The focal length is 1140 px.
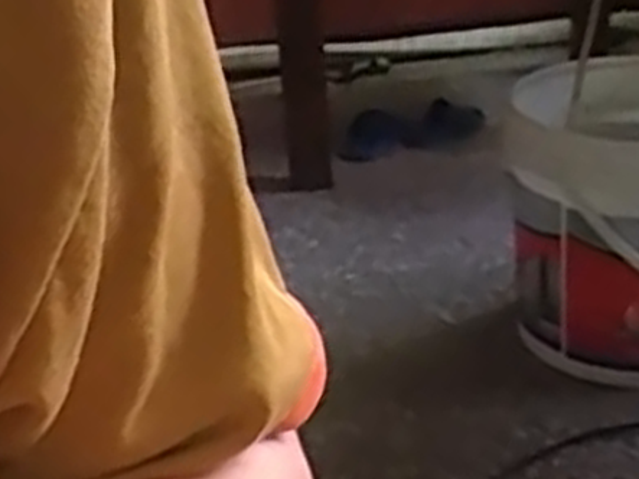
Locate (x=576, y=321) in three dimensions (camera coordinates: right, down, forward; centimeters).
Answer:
(28.8, 9.1, 128.7)

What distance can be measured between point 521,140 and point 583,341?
23.8 cm

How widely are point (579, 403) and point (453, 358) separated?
199 millimetres

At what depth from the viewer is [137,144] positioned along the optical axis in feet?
0.687

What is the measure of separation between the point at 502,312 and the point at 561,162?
276 millimetres

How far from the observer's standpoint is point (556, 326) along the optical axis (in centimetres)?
130.1

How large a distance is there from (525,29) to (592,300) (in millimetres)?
1265

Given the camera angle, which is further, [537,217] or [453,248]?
[453,248]

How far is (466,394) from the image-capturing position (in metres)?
1.329

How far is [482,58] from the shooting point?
245.9 centimetres

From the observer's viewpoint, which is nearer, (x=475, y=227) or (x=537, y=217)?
(x=537, y=217)

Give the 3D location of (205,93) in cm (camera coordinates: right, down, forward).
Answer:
(-2.3, -3.0, 23.4)

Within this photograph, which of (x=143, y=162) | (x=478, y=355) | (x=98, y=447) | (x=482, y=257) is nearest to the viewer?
(x=143, y=162)

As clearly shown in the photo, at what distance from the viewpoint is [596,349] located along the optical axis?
4.261 feet

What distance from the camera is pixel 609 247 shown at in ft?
4.076

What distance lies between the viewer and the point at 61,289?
0.196m

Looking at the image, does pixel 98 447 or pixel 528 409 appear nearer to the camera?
pixel 98 447

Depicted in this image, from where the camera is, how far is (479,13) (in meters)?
2.500

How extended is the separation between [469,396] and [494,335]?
14.0 cm

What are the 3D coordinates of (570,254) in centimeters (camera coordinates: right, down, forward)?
(28.0, 1.7, 128.2)

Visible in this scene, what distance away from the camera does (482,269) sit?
5.245ft

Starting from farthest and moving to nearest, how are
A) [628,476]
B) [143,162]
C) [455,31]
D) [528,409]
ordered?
[455,31]
[528,409]
[628,476]
[143,162]

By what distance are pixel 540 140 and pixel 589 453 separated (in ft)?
1.135
